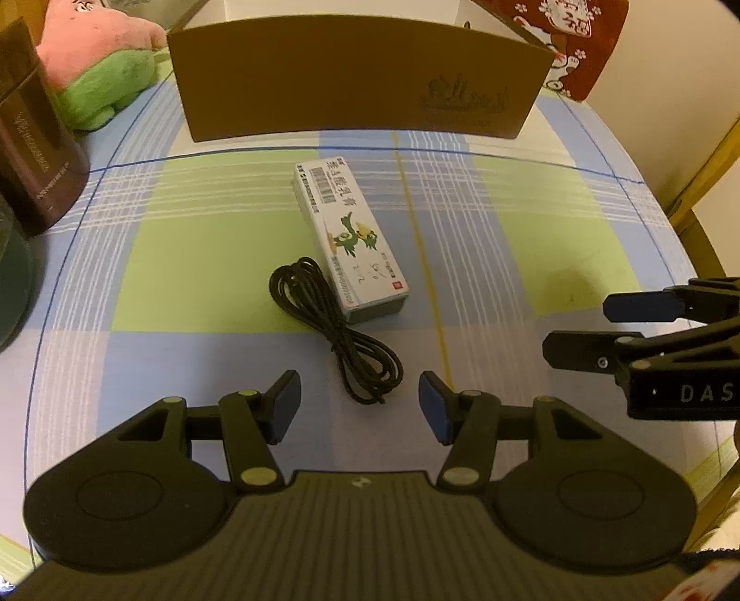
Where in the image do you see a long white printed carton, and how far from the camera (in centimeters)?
(351, 241), 21.0 centimeters

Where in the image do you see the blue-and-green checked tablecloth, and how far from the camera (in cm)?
(194, 277), 21.7 cm

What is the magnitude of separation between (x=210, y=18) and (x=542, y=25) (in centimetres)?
45.4

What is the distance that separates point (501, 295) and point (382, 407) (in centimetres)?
11.8

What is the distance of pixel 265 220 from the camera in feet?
0.805

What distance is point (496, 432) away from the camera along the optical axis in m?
0.077

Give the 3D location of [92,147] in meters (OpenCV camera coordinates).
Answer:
(-0.304, -0.166, 0.275)

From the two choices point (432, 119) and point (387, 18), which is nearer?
point (387, 18)

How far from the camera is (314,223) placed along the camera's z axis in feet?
0.708

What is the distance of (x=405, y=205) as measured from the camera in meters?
0.266

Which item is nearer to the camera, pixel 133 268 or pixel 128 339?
pixel 128 339

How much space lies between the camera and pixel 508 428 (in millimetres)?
87

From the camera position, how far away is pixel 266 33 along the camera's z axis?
199mm

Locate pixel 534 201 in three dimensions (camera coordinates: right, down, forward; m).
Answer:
(0.164, -0.088, 0.289)

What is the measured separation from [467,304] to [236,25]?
269mm

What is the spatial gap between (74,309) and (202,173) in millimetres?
157

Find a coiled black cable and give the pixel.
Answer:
[333, 323]

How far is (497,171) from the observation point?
0.991 ft

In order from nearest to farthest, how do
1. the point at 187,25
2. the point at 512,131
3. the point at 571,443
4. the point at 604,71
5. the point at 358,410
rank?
the point at 571,443 < the point at 358,410 < the point at 187,25 < the point at 512,131 < the point at 604,71

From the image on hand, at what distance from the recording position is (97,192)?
0.247 metres
